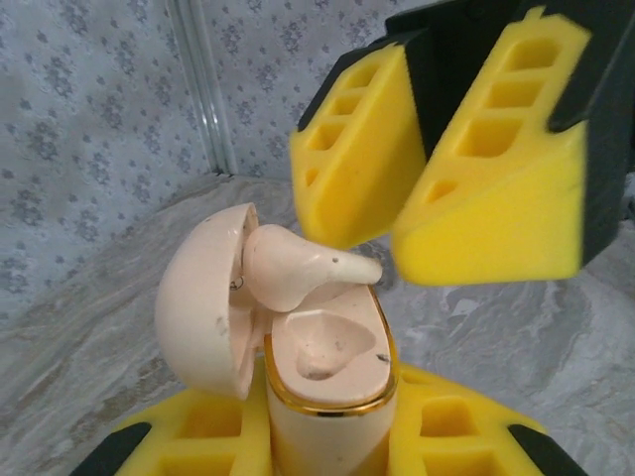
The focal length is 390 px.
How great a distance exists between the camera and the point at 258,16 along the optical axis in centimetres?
62.4

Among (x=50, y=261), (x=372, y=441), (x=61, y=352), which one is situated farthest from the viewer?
(x=50, y=261)

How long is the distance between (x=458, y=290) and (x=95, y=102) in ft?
1.802

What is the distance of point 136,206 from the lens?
0.633 meters

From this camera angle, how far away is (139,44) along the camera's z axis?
0.603 meters

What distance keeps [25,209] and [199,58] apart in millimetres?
390

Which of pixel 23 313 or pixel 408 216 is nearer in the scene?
pixel 408 216

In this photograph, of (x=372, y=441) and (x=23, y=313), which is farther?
(x=23, y=313)

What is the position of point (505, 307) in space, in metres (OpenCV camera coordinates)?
(0.208, 0.076, 0.423)

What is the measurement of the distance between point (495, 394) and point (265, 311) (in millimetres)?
341

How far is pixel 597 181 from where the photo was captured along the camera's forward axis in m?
0.066

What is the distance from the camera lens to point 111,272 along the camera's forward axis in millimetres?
519

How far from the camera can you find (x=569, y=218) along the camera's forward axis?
0.068 meters

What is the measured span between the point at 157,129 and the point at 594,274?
2.203 feet

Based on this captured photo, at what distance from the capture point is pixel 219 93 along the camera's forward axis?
0.733 meters

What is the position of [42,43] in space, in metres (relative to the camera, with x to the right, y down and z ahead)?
(-0.335, -0.239, 0.472)

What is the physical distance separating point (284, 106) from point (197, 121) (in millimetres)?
177

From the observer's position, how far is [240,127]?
762mm

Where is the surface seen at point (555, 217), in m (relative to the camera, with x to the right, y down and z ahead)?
(0.042, -0.004, 0.068)

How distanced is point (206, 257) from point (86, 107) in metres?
0.585

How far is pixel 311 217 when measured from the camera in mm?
81

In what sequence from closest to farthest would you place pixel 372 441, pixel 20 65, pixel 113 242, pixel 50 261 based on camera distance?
pixel 372 441 < pixel 20 65 < pixel 50 261 < pixel 113 242
